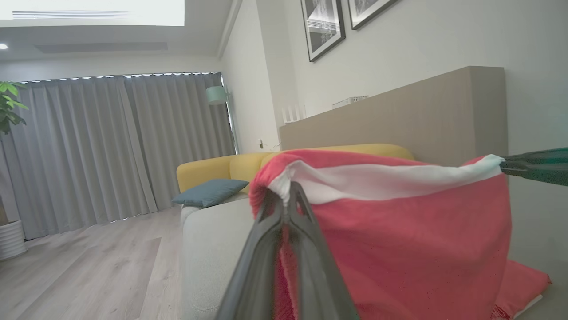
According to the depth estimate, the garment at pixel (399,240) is 0.4 feet from the camera.
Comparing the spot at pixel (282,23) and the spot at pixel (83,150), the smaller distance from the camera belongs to the spot at pixel (282,23).
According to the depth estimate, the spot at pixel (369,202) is 0.4 feet from the camera.
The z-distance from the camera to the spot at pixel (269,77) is 6.6 feet.
